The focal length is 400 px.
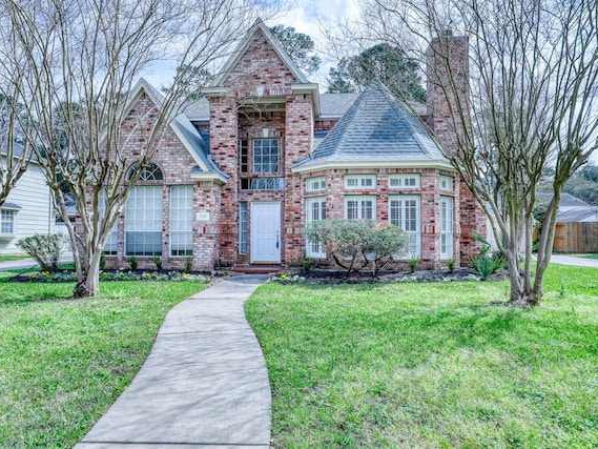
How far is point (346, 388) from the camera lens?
145 inches

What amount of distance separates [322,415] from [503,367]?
89.8 inches

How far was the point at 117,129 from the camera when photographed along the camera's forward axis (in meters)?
8.66

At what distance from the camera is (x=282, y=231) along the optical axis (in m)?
14.9

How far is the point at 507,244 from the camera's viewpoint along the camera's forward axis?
782cm

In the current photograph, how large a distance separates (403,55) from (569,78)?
3002 millimetres

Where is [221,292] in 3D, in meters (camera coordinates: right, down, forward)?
(-1.85, 1.62, 9.33)

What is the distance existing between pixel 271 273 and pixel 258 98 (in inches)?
250

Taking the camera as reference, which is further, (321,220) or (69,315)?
(321,220)

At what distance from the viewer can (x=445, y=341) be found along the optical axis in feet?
17.1

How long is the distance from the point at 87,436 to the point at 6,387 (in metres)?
1.52

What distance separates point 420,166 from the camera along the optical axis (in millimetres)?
12510

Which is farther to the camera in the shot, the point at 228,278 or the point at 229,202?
the point at 229,202

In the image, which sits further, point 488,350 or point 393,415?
point 488,350

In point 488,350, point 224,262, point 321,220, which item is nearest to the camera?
point 488,350

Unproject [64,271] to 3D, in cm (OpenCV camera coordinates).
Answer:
(-786, 158, 1309)

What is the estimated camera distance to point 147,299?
844cm

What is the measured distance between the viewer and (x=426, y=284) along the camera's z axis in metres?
10.5

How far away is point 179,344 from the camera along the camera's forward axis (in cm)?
513

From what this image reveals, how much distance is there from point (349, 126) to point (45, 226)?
22300 millimetres

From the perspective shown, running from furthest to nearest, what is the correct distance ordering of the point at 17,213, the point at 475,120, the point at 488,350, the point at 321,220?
the point at 17,213, the point at 321,220, the point at 475,120, the point at 488,350

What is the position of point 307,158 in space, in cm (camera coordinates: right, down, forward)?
(29, -235, 1406)

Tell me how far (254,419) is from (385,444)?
102 cm
